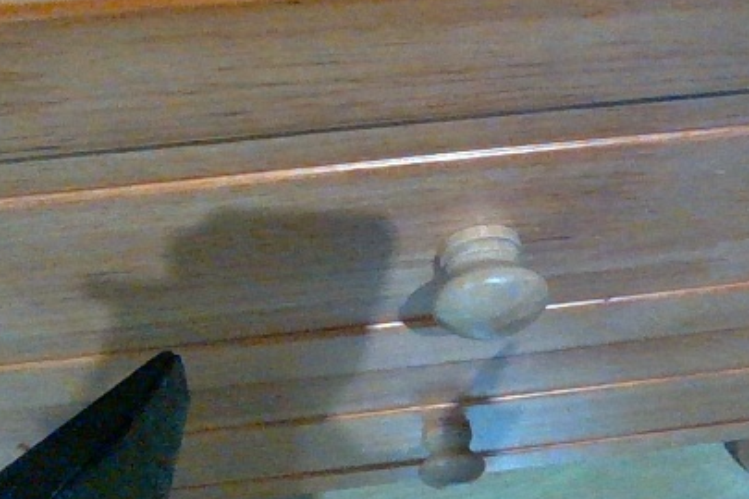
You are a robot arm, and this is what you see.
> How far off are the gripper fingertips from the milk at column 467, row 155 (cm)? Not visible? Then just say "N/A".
N/A
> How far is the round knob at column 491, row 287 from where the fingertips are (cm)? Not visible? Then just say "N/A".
That's about 2.9 cm.
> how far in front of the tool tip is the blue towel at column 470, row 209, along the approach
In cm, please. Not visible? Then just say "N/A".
N/A
